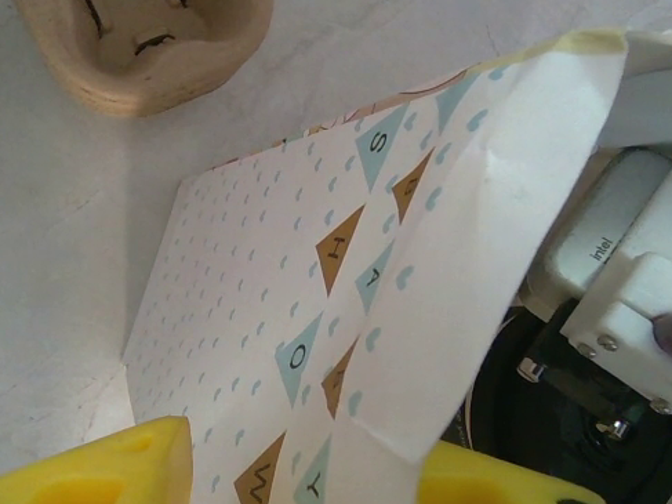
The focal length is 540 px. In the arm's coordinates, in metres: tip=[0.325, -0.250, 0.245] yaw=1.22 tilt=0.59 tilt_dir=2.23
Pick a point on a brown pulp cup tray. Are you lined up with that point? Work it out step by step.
Brown pulp cup tray: pixel (146, 3)
Spot straight below the gripper: (235, 415)
Offset right in the image ≈ 0.001 m
Offset up in the image ≈ 0.159 m
Image right, in the arm's axes = (cos(yaw), sin(yaw)) = (cos(1.22), sin(1.22)) = (0.344, 0.939)
Image up, in the arm's axes = (-sin(yaw), cos(yaw)) = (-0.939, 0.344)
Move = offset right · image right + offset up · image up = 0.001 · (0.344, 0.939) + 0.159 · (-0.939, 0.344) = (-0.149, 0.056) m
New position = tip + move = (0.325, -0.250) + (-0.149, 0.056) = (0.176, -0.194) m
Length of the move = √((-0.149)² + 0.056²) = 0.159 m
Lined up (within 0.02 m)? 0.159 ≥ 0.02, so no
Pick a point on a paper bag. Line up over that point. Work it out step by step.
Paper bag: pixel (340, 269)
Spot straight below the gripper: (235, 415)
Offset right in the image ≈ 0.015 m
Offset up in the image ≈ 0.030 m
Image right, in the arm's axes = (cos(yaw), sin(yaw)) = (cos(1.22), sin(1.22)) = (0.344, 0.939)
Image up, in the arm's axes = (-sin(yaw), cos(yaw)) = (-0.939, 0.344)
Move = offset right · image right + offset up · image up = 0.015 · (0.344, 0.939) + 0.030 · (-0.939, 0.344) = (-0.023, 0.024) m
New position = tip + move = (0.325, -0.250) + (-0.023, 0.024) = (0.302, -0.226) m
Length of the move = √((-0.023)² + 0.024²) = 0.033 m
Lined up already (within 0.02 m)? 0.033 ≥ 0.02, so no
